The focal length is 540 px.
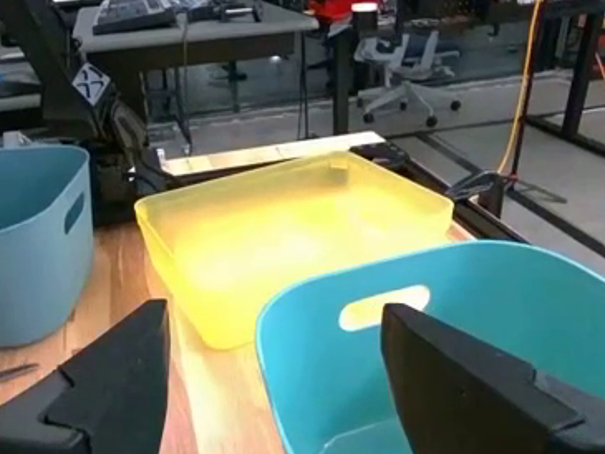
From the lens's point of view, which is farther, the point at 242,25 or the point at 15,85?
the point at 242,25

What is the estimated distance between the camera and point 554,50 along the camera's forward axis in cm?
389.4

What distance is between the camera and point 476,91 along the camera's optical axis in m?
3.694

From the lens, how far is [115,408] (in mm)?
65

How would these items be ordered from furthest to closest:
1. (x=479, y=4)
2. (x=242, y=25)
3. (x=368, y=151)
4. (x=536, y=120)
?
(x=536, y=120)
(x=479, y=4)
(x=242, y=25)
(x=368, y=151)

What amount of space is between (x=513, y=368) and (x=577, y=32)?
439.4cm

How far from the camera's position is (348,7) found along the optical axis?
242.5 centimetres

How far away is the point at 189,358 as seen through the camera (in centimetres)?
42.1

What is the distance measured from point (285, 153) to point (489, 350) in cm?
71.1

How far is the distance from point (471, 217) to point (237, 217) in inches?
9.95

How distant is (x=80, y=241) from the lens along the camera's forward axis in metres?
0.479

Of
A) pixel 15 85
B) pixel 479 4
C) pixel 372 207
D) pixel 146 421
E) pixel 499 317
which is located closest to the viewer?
pixel 146 421

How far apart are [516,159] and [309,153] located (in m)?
2.189

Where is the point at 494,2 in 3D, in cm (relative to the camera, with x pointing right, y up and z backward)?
(76.3, 90.1, -224.8)

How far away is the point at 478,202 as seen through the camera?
634mm

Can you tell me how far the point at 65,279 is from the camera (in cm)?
44.6

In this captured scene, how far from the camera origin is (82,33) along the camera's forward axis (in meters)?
1.018

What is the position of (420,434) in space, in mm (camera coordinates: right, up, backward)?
(19, -35, -91)

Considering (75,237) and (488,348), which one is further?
(75,237)

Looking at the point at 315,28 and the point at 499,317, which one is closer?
the point at 499,317

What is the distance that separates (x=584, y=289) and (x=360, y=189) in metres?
0.339

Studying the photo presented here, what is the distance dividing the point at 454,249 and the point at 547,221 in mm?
2279

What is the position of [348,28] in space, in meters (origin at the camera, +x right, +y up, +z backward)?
(0.194, 0.851, -2.346)
